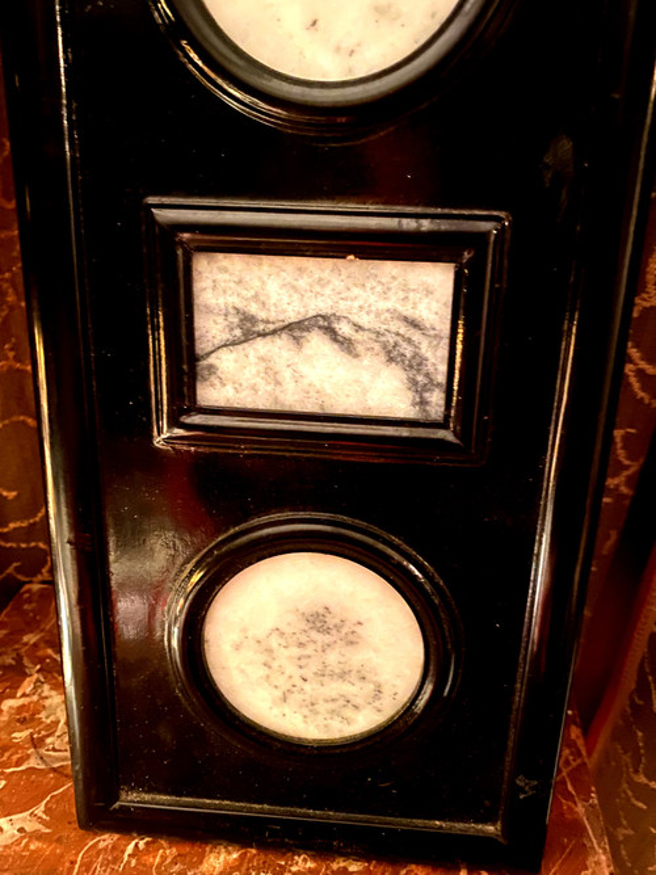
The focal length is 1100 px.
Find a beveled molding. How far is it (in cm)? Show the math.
Location: (339, 243)
Edge pixels: (150, 308), (493, 332)
Span in the image = √((493 − 150)² + (332 − 308)²) = 344 px
Physical span ≈ 15.7 cm
Distance = focal length × physical span / span in the image = 1100 × 15.7 / 344 = 50.2 cm
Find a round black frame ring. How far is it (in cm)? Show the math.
Location: (337, 545)
Edge pixels: (169, 613), (461, 631)
Span in the image = √((461 − 169)² + (631 − 613)²) = 293 px
Physical span ≈ 14.7 cm
Distance = focal length × physical span / span in the image = 1100 × 14.7 / 293 = 55.2 cm
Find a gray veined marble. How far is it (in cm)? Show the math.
Location: (322, 333)
Edge pixels: (196, 325), (448, 344)
Span in the image = √((448 − 196)² + (344 − 325)²) = 253 px
Physical span ≈ 11.7 cm
Distance = focal length × physical span / span in the image = 1100 × 11.7 / 253 = 50.9 cm
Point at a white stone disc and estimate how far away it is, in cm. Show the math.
Location: (312, 647)
Edge pixels: (205, 618), (420, 673)
Span in the image = √((420 − 205)² + (673 − 618)²) = 222 px
Physical span ≈ 11.5 cm
Distance = focal length × physical span / span in the image = 1100 × 11.5 / 222 = 57.0 cm
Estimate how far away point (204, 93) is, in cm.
48.1
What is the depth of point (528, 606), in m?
0.541
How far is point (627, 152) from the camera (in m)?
0.467
